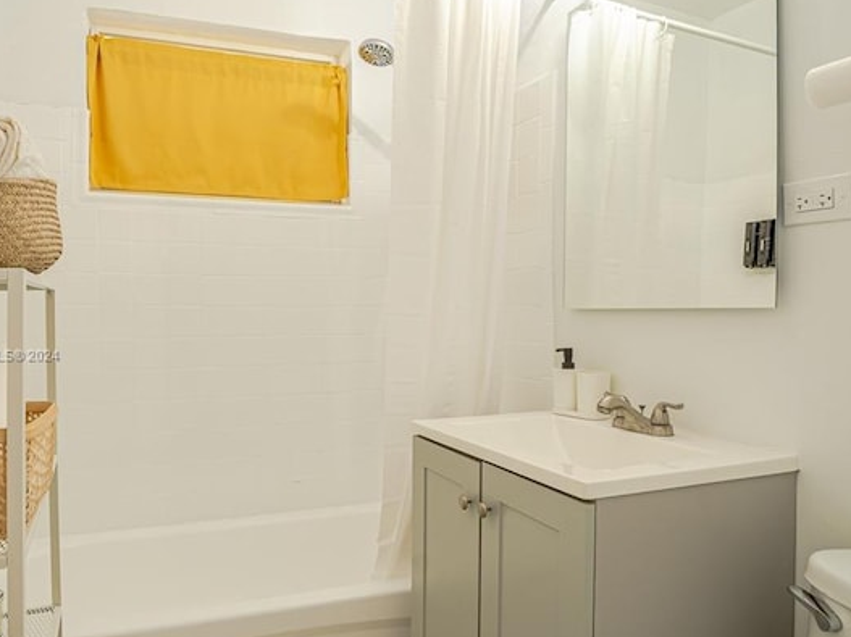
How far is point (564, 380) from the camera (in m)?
1.880
